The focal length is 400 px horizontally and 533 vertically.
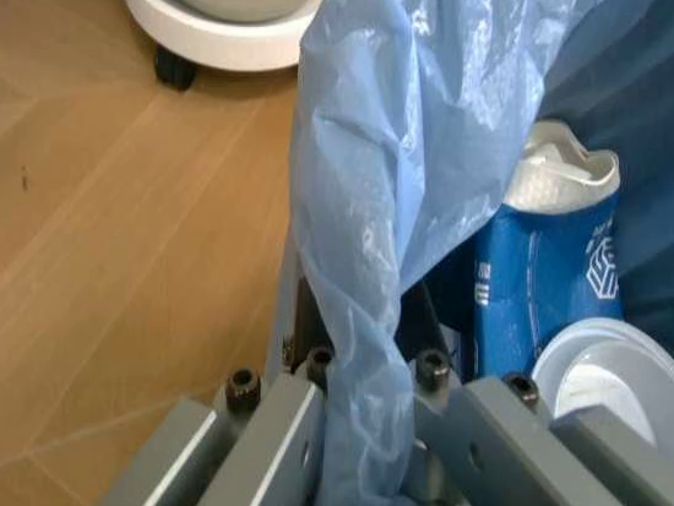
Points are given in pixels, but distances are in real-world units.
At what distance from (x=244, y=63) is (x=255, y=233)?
0.610 feet

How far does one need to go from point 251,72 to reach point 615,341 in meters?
0.612

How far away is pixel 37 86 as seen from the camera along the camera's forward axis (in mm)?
597

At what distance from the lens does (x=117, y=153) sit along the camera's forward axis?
56.5 centimetres

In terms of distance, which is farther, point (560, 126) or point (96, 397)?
point (96, 397)

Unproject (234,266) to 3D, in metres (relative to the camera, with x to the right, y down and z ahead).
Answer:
(-0.135, 0.013, 0.515)

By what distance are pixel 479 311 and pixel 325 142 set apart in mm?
111

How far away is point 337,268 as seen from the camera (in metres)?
0.094

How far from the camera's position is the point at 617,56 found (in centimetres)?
16.2

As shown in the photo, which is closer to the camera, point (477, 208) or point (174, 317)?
point (477, 208)

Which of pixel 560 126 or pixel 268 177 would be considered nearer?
pixel 560 126

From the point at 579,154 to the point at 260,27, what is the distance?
479mm

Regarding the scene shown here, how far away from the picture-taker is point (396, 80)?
0.308 feet

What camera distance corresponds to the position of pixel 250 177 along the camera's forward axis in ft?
1.898

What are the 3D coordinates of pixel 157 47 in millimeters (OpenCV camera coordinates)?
(-307, -264, 667)

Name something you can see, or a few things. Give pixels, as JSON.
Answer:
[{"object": "bag", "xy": [362, 250]}]

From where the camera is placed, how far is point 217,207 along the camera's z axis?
1.800 feet

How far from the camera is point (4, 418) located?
402mm
